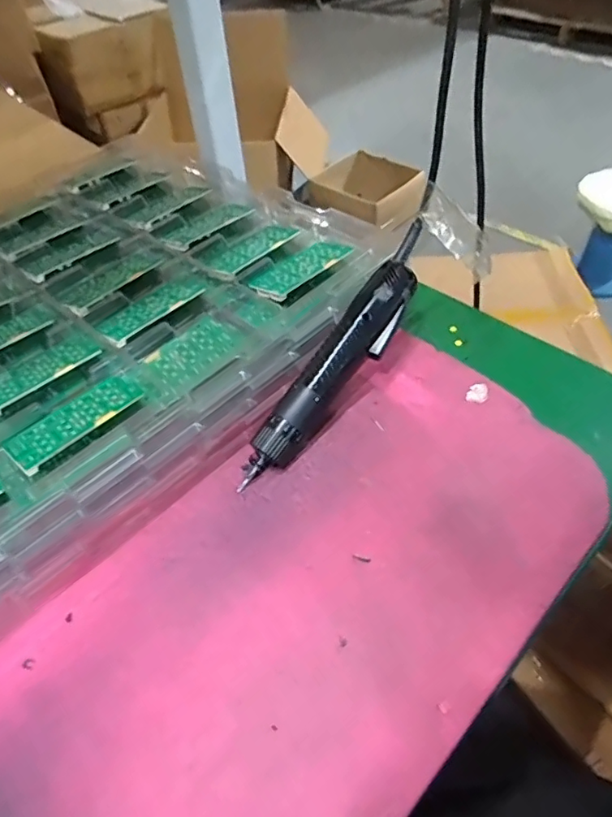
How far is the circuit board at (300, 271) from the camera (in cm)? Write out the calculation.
Edge pixels: (261, 295), (337, 243)
Actual size across the view ≈ 8.4 cm
Size in pixels = sqrt((337 - 261)^2 + (295 - 243)^2) = 92 px
Focal length ≈ 540 px
Distance from the camera = focal length * actual size / size in pixels = 540 * 8.4 / 92 = 49.3 cm
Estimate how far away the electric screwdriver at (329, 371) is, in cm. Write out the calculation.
Edge pixels: (416, 241), (237, 489)
Actual size across the view ≈ 24.9 cm
Size in pixels = sqrt((416 - 237)^2 + (489 - 241)^2) = 306 px
Distance from the camera = focal length * actual size / size in pixels = 540 * 24.9 / 306 = 43.9 cm
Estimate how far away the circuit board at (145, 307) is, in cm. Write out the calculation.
Edge pixels: (106, 337), (197, 277)
Actual size across the view ≈ 9.6 cm
Size in pixels = sqrt((197 - 106)^2 + (337 - 277)^2) = 109 px
Distance from the camera = focal length * actual size / size in pixels = 540 * 9.6 / 109 = 47.6 cm
